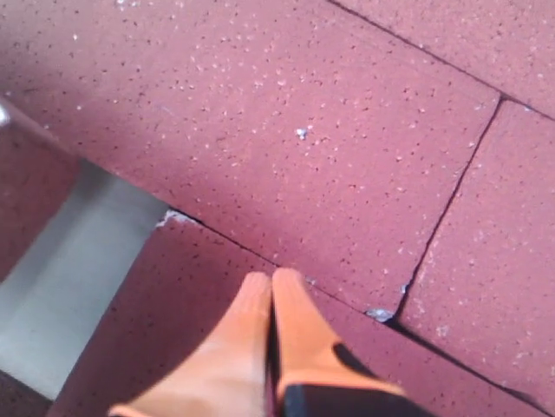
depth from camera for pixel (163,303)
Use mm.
187 millimetres, roughly.

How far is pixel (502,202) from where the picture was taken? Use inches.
Roughly 7.6 inches from the viewpoint.

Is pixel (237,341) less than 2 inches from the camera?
No

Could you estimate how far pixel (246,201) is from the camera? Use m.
0.193 metres or so.

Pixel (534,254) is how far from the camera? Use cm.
Roughly 19.2 centimetres from the viewpoint.

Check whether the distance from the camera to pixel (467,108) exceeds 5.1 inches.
Yes

